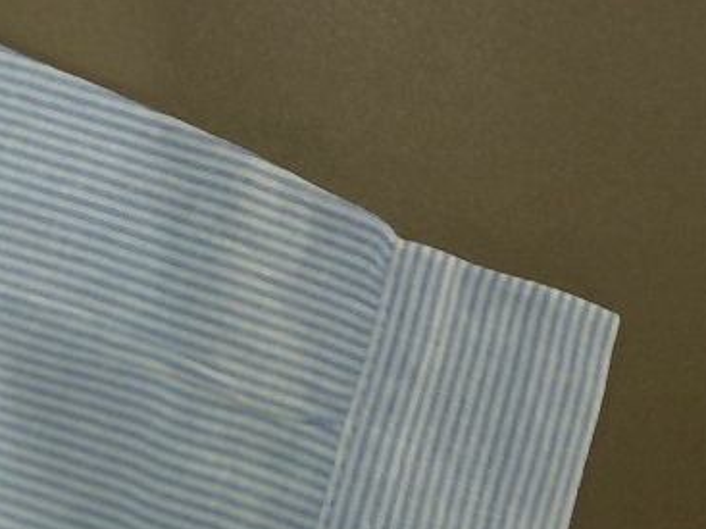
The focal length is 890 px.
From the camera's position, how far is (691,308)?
0.554ft

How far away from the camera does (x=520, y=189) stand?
17.1cm

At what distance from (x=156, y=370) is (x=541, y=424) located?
74 millimetres

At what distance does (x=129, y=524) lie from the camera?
0.17 m

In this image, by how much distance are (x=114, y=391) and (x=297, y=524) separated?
0.04 metres

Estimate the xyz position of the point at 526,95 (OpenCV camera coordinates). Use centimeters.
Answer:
(3.4, -3.3, 17.2)

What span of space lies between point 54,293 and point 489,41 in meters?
0.10

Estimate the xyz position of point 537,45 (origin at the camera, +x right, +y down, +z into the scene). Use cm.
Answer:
(3.6, -4.3, 17.2)

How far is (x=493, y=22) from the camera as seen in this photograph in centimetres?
17.3

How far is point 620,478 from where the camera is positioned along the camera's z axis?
168 mm

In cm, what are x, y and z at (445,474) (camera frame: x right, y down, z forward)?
(1.7, 3.9, 16.8)

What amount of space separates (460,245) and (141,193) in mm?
63

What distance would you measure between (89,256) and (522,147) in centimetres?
8.7

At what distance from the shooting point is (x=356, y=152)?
0.568ft

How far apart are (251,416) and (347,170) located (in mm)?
51

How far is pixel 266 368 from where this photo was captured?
0.17 meters

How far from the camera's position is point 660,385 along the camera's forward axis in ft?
0.55

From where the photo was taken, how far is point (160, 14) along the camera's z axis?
177 mm
